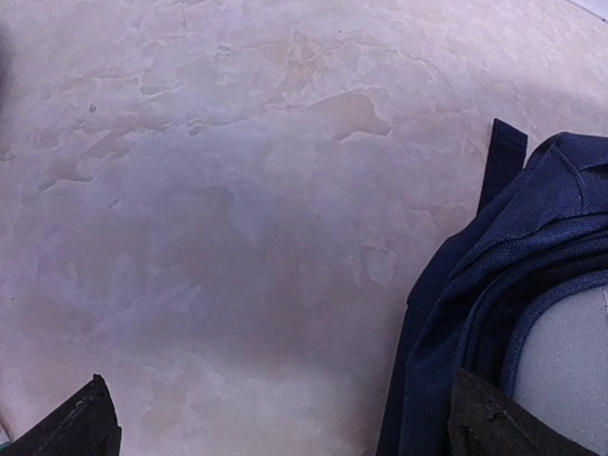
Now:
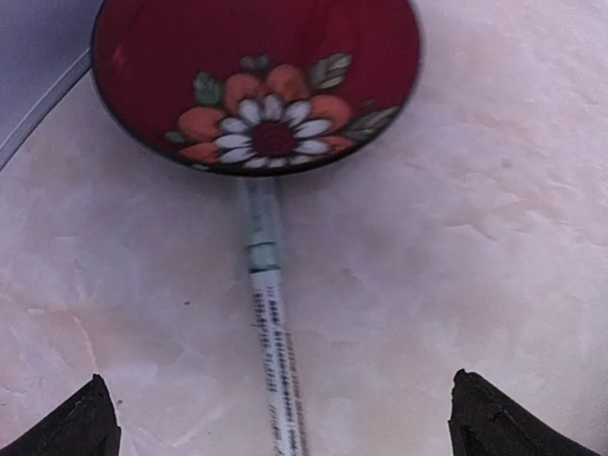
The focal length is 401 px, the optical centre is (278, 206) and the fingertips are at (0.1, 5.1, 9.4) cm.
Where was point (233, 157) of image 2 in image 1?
out of view
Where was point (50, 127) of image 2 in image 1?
out of view
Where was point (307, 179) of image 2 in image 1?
out of view
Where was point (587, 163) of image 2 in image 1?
[194, 57]
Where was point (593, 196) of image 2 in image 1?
[209, 80]
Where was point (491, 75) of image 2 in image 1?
[77, 42]
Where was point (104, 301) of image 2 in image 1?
out of view
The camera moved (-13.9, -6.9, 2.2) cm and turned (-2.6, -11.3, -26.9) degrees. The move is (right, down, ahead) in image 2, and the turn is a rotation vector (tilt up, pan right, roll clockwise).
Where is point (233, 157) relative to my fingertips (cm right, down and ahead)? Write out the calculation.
In image 1: out of view, so can't triangulate
Estimated depth ≈ 15.6 cm
Right of the camera = (x - centre x) * depth / focal length = (233 - 278) * 15.6 / 401 = -1.8 cm
Down from the camera = (y - centre y) * depth / focal length = (157 - 206) * 15.6 / 401 = -1.9 cm
From the fingertips = (right, down, depth) - fingertips = (-1.8, -1.9, 15.6) - (0.1, 5.1, 9.4) = (-1.9, -7.0, 6.2) cm
Between the fingers? no
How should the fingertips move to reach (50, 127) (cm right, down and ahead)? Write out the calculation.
In image 1: out of view, so can't triangulate
Estimated depth ≈ 17.4 cm
Right of the camera ≈ -11.3 cm
Down from the camera ≈ -3.9 cm
From the fingertips = (right, down, depth) - fingertips = (-11.3, -3.9, 17.4) - (0.1, 5.1, 9.4) = (-11.4, -9.0, 8.0) cm
Between the fingers? no
